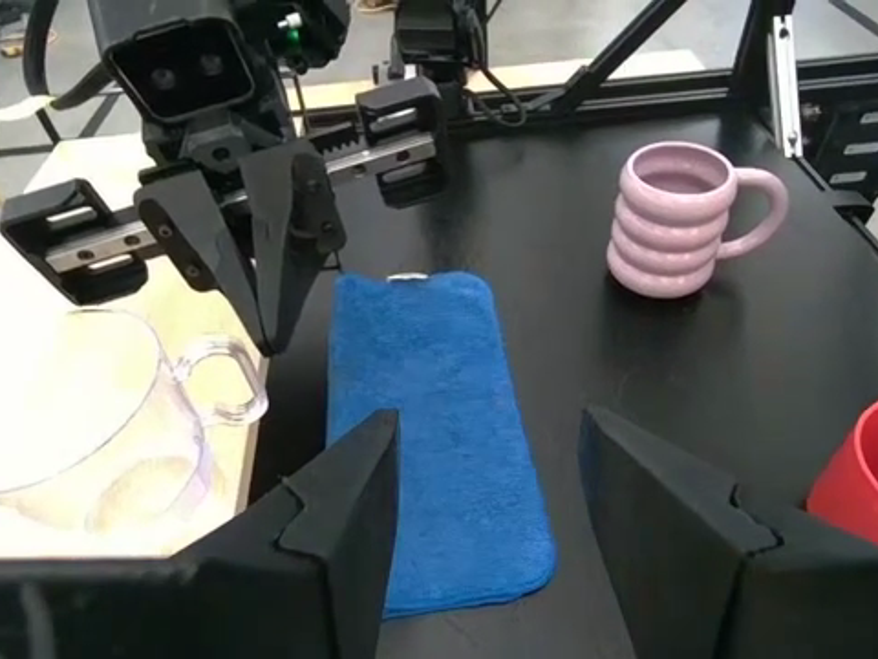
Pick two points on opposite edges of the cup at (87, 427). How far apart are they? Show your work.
Actual span ≈ 7.3 cm
Opposite edges: (64, 527), (115, 312)
Span in pixels = √((115 − 64)² + (527 − 312)²) = 221 px
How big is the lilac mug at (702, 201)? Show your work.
Actual span ≈ 11.4 cm
Opposite edges: (686, 293), (711, 151)
Span in pixels = √((711 − 686)² + (293 − 151)²) = 144 px
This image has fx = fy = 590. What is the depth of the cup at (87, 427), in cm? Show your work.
Depth = focal length × actual span / span in pixels = 590 × 7.3 / 221 = 19.5 cm
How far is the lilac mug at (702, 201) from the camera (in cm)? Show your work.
Depth = focal length × actual span / span in pixels = 590 × 11.4 / 144 = 46.7 cm
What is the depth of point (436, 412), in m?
0.438
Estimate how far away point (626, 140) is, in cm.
68.7
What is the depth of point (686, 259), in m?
0.467
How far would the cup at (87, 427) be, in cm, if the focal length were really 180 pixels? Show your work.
Depth = focal length × actual span / span in pixels = 180 × 7.3 / 221 = 5.9 cm
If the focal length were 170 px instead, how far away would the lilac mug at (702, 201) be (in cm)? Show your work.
Depth = focal length × actual span / span in pixels = 170 × 11.4 / 144 = 13.5 cm
